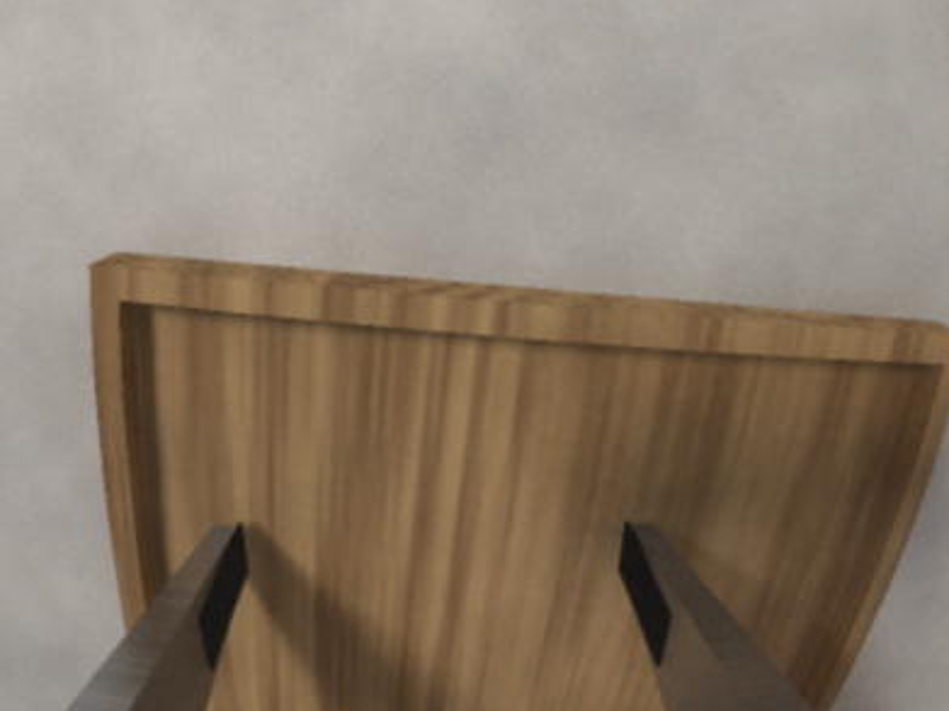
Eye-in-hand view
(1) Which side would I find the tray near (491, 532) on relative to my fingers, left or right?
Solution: right
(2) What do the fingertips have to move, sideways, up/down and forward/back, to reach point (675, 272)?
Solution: 46 mm to the right, 56 mm up and 5 mm forward
